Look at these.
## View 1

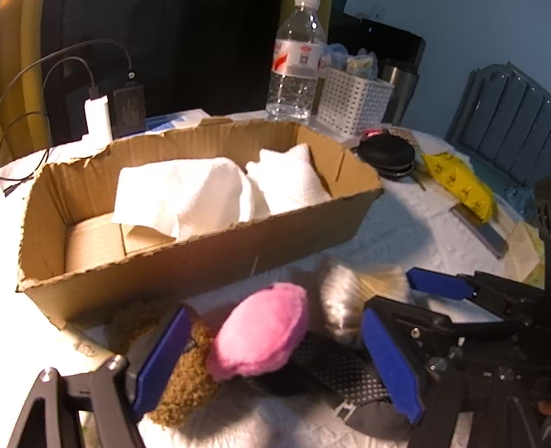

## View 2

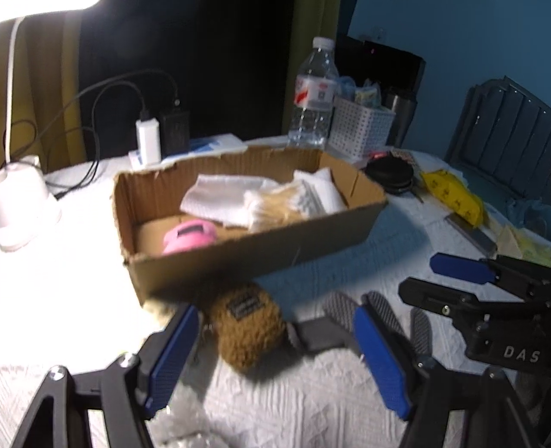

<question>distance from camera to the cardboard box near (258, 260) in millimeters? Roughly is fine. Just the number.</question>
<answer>216</answer>
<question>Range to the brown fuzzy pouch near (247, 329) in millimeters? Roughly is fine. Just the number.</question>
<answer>166</answer>
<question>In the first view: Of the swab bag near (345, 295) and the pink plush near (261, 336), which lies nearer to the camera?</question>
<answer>pink plush</answer>
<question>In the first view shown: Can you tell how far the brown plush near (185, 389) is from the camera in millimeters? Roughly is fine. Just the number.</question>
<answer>103</answer>
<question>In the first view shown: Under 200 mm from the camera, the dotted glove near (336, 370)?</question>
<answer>Yes.</answer>
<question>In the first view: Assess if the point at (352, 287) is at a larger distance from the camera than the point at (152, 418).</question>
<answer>Yes.</answer>
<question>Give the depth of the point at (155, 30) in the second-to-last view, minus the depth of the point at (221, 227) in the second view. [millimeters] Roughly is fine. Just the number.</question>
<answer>255</answer>
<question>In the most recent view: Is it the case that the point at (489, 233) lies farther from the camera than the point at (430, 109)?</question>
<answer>No.</answer>
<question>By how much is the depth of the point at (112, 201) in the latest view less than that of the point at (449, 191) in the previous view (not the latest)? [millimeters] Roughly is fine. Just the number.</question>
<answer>172</answer>
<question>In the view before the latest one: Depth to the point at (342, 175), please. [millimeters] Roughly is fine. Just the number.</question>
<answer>240</answer>
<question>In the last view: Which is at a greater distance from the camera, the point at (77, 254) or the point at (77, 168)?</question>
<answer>point at (77, 168)</answer>
